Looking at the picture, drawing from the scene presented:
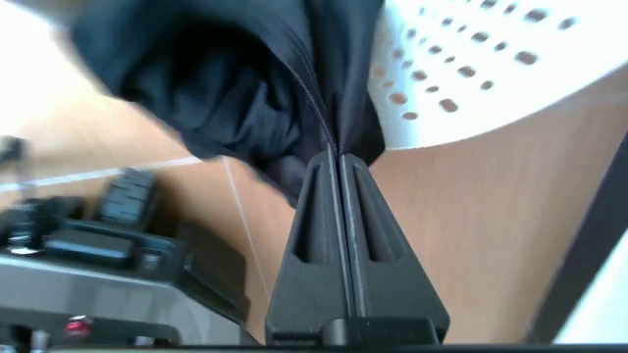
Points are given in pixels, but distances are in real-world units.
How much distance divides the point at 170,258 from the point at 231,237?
302 millimetres

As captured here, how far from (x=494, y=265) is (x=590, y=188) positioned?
0.30 meters

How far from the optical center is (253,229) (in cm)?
73.1

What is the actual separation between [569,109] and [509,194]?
0.725 feet

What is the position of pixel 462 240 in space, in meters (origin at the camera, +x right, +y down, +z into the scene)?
(0.391, 0.171, 0.819)

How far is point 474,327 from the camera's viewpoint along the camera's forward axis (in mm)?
1001

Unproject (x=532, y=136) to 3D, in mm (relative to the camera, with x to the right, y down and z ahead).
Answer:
(485, -83, 692)

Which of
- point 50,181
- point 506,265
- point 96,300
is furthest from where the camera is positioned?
point 506,265

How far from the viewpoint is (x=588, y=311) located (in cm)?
81.6

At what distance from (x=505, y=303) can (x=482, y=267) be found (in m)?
0.21

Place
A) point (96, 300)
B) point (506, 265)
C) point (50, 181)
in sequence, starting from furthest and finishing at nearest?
point (506, 265), point (50, 181), point (96, 300)

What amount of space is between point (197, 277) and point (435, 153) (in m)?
0.52

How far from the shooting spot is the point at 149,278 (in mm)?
401

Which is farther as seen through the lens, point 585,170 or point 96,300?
point 585,170

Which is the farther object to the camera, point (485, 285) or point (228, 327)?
point (485, 285)

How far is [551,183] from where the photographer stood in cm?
76.0

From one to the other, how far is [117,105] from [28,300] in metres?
0.33

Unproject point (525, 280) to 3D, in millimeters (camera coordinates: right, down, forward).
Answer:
(629, 313, 924)

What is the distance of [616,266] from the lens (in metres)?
0.73

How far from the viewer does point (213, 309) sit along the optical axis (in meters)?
0.44

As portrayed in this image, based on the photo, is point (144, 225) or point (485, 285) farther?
point (485, 285)

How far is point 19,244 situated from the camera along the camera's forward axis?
0.39 m

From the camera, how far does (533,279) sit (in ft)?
3.03
